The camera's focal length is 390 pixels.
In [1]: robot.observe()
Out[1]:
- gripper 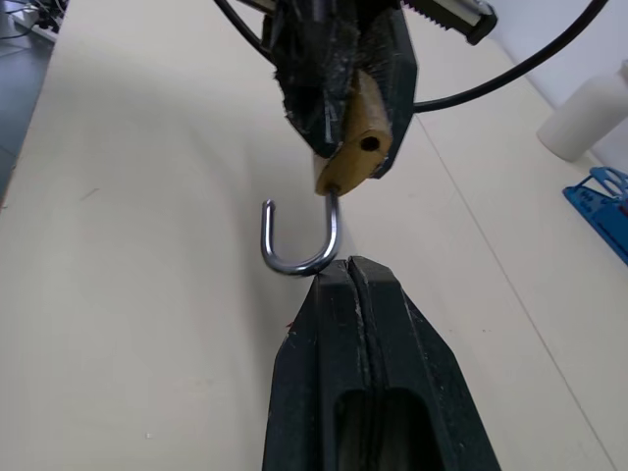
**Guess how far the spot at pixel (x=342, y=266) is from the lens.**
Maybe 8.8 centimeters.

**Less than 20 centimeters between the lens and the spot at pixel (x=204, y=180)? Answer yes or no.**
no

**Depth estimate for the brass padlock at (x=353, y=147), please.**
Roughly 9.4 centimeters from the viewpoint.

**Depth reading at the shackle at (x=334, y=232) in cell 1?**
That's 8.9 centimeters.

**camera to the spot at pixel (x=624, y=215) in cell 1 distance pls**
48.0 centimeters from the camera.

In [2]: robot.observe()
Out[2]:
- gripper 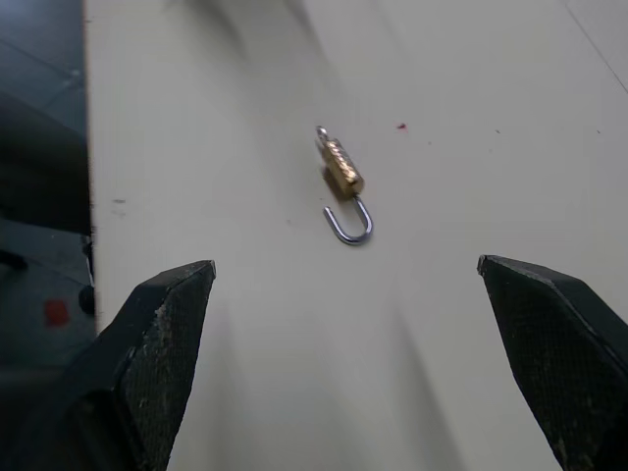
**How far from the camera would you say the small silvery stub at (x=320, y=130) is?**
Its depth is about 20.4 centimeters.

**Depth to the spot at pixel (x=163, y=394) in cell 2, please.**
About 6.9 centimeters from the camera.

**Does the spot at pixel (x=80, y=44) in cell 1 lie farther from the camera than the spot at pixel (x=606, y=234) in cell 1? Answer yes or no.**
no

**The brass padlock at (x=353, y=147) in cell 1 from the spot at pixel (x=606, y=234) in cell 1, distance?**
About 55.6 centimeters.

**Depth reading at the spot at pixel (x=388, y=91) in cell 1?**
Roughly 10.1 centimeters.

